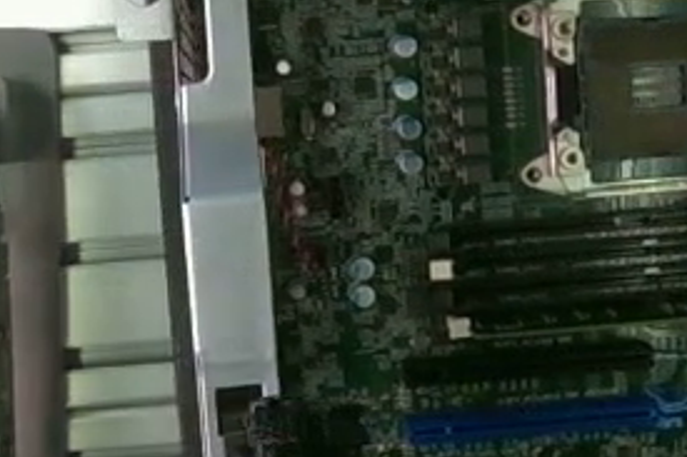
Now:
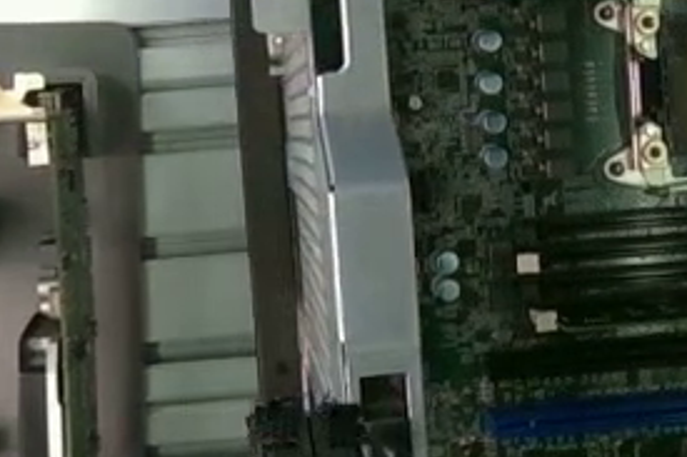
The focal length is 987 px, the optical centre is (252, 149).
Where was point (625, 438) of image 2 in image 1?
[545, 445]
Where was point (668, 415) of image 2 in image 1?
[586, 422]
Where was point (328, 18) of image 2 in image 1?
[192, 28]
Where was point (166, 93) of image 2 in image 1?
[87, 99]
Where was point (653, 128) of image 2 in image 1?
[570, 134]
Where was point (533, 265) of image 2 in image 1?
[446, 272]
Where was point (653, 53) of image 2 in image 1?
[570, 59]
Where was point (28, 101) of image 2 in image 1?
out of view
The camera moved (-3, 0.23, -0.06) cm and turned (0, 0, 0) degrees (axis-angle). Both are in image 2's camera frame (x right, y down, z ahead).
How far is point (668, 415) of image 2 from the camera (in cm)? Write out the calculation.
Match in image 1: (586, 422)
Lens distortion: small
Corrected for the turn = (586, 422) rotated by (0, 0, 0) degrees = (586, 422)
Disparity in x = 586 − 668 = -82 px
Pixels from centre = 586 − 252 = 334 px
Depth = (focal length × move right − pixels from centre × move ahead) ÷ disparity = (987 × (-3) − 334 × (-0.06)) ÷ (-82) = (-2961 − (-20.04)) ÷ (-82) = -2940.96 ÷ (-82) = 35.9 cm
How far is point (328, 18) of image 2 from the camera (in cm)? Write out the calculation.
Match in image 1: (192, 28)
Lens distortion: small
Corrected for the turn = (192, 28) rotated by (0, 0, 0) degrees = (192, 28)
Disparity in x = 192 − 328 = -136 px
Pixels from centre = 192 − 252 = -60 px
Depth = (focal length × move right − pixels from centre × move ahead) ÷ disparity = (987 × (-3) − (-60) × (-0.06)) ÷ (-136) = (-2961 − 3.6) ÷ (-136) = -2964.6 ÷ (-136) = 21.8 cm
